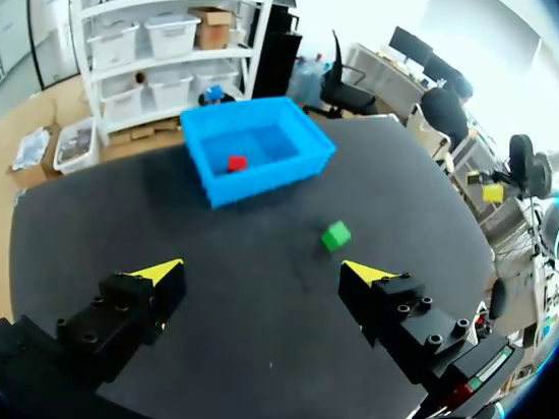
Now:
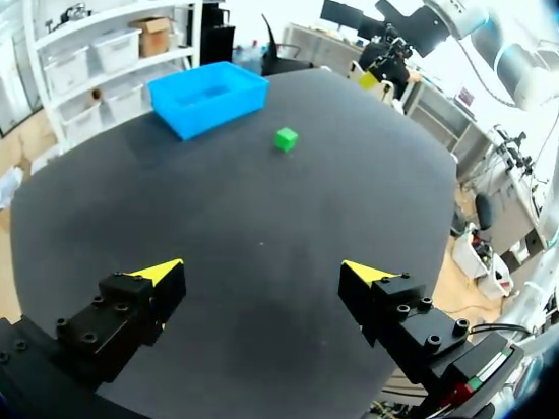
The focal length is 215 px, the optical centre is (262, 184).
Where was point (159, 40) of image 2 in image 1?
[218, 34]
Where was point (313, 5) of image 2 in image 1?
[384, 30]
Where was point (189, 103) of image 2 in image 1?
[231, 145]
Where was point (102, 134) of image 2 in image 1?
[119, 161]
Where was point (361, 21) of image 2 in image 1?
[429, 59]
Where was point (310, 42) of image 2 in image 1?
[374, 67]
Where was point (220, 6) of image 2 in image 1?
[290, 11]
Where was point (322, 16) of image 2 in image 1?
[391, 44]
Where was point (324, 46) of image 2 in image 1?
[387, 74]
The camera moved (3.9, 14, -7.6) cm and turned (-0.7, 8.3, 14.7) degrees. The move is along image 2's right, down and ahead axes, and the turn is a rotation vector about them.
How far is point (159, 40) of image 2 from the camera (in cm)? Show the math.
In image 1: (218, 34)
Lens distortion: too large to triangulate
Estimated depth ≈ 105.7 cm
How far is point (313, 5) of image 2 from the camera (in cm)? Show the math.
In image 1: (384, 30)
Lens distortion: too large to triangulate
Estimated depth ≈ 217.3 cm
